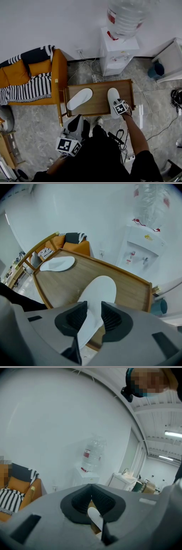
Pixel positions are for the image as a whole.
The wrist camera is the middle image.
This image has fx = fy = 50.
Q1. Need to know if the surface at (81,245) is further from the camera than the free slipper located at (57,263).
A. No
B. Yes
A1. B. Yes

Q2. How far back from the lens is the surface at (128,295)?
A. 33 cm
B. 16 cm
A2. B. 16 cm

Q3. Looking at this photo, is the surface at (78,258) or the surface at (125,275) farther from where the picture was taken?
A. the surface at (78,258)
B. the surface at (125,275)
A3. A. the surface at (78,258)

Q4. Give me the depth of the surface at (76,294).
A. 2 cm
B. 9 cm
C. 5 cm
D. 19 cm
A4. D. 19 cm

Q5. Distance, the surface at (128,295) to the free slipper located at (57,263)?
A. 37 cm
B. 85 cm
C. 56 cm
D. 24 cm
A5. A. 37 cm

